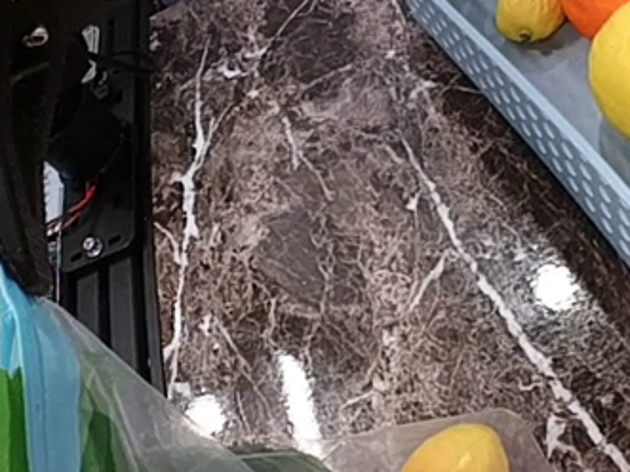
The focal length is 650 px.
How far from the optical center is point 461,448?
25.6cm

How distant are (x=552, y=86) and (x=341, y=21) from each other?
177mm

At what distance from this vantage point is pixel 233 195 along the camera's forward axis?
0.428 metres

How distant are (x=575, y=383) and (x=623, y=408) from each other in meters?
0.026

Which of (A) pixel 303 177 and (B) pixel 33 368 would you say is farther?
(A) pixel 303 177

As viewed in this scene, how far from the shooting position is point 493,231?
1.127ft

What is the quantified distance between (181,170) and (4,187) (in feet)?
1.154

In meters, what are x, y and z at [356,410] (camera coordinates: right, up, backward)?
(0.021, -0.089, -0.326)

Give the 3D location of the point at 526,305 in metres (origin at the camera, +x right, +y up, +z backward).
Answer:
(0.106, -0.035, -0.317)

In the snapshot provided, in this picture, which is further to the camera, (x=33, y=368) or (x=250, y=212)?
(x=250, y=212)

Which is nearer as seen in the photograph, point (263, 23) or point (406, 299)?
point (406, 299)

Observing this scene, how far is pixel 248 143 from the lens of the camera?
447mm

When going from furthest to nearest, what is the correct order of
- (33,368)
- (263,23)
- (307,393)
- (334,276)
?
(263,23) > (334,276) > (307,393) > (33,368)

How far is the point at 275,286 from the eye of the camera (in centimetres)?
38.2

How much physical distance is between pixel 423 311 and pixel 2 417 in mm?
263

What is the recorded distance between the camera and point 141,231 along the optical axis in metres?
0.443

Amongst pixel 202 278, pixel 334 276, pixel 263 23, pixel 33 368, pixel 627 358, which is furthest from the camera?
pixel 263 23

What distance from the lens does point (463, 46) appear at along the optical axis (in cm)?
35.3

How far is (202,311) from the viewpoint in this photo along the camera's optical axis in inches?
15.51

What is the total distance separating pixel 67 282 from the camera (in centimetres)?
44.5

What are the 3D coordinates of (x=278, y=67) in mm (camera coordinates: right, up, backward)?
(-27, 125, -472)

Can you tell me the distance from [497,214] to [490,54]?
0.302ft

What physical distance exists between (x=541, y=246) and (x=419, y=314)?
0.074 m
